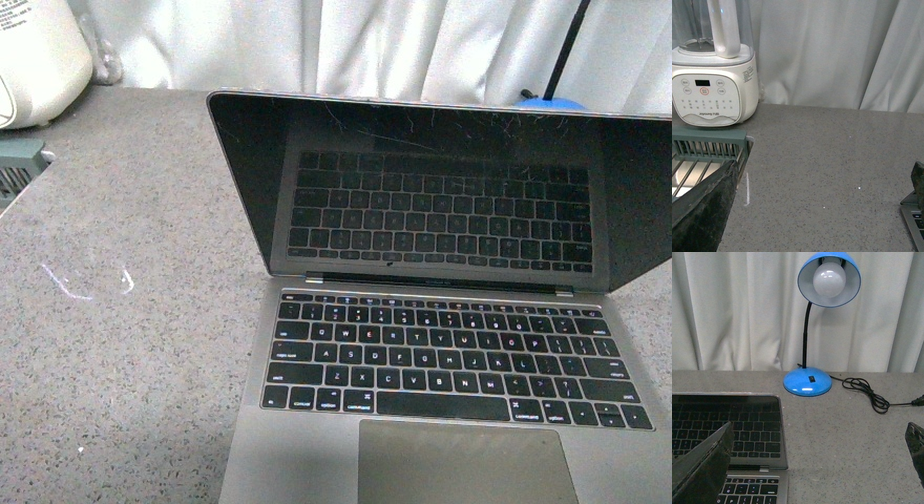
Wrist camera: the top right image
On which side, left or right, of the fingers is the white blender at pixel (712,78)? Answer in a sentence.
The answer is left.
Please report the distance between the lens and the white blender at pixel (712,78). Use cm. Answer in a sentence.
I'd estimate 44.7 centimeters.
